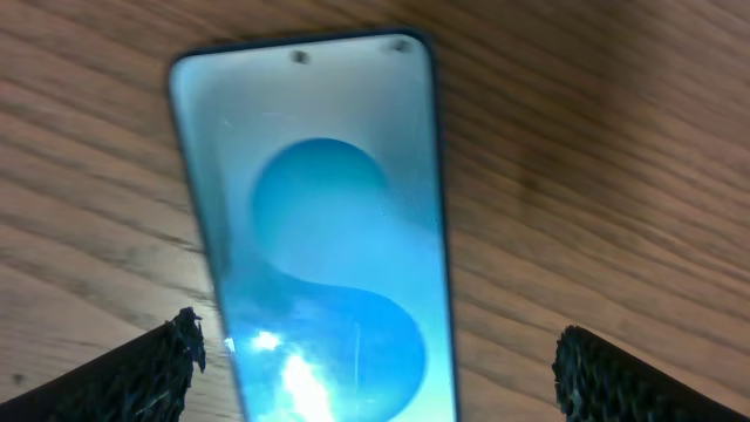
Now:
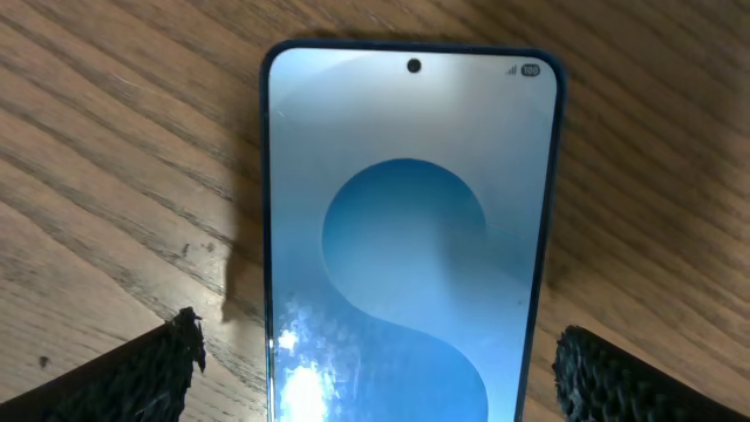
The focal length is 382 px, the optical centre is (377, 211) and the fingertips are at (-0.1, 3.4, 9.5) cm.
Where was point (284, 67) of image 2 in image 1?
[187, 74]
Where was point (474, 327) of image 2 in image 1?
[396, 276]
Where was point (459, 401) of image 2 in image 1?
[399, 344]
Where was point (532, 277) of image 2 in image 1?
[437, 225]
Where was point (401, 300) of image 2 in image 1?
[332, 264]
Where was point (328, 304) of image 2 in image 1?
[269, 278]
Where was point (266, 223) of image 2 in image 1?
[199, 215]
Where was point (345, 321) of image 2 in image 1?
[288, 292]
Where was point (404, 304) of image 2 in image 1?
[335, 267]
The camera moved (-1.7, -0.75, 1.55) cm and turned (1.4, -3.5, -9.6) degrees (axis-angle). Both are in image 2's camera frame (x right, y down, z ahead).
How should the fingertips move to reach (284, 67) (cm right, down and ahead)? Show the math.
Same point in image 1: (187, 74)
Lens distortion: small
With the camera's turn undone = (187, 74) rotated by (-1.4, 3.5, 9.6) degrees = (240, 61)
Shift in x = 240 - 284 = -44 px
Pixels from centre = 240 - 377 = -137 px
Depth = (focal length * move right - pixels from centre * move ahead) / shift = (382 * (-1.7) - (-137) * 1.55) / (-44) = (-649.4 - (-212.35)) / (-44) = -437.05 / (-44) = 9.9 cm
Right of the camera = (x - centre x) * depth / focal length = (284 - 377) * 9.9 / 382 = -2.4 cm
Down from the camera = (y - centre y) * depth / focal length = (67 - 211) * 9.9 / 382 = -3.7 cm
From the fingertips = (right, down, depth) - fingertips = (-2.4, -3.7, 9.9) - (-0.1, 3.4, 9.5) = (-2.3, -7.1, 0.4) cm
If I closed now, would that point be between the fingertips? no
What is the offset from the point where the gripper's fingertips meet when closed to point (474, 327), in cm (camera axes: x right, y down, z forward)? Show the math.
Same point in image 1: (396, 276)
Lens distortion: small
With the camera's turn undone = (396, 276) rotated by (-1.4, 3.5, 9.6) degrees = (408, 290)
Shift in x = 408 - 474 = -66 px
Pixels from centre = 408 - 377 = 31 px
Depth = (focal length * move right - pixels from centre * move ahead) / shift = (382 * (-1.7) - 31 * 1.55) / (-66) = (-649.4 - 48.05) / (-66) = -697.45 / (-66) = 10.6 cm
Right of the camera = (x - centre x) * depth / focal length = (474 - 377) * 10.6 / 382 = 2.7 cm
Down from the camera = (y - centre y) * depth / focal length = (327 - 211) * 10.6 / 382 = 3.2 cm
From the fingertips = (right, down, depth) - fingertips = (2.7, 3.2, 10.6) - (-0.1, 3.4, 9.5) = (2.8, -0.2, 1.1) cm
If I closed now, would that point be between the fingertips? maybe
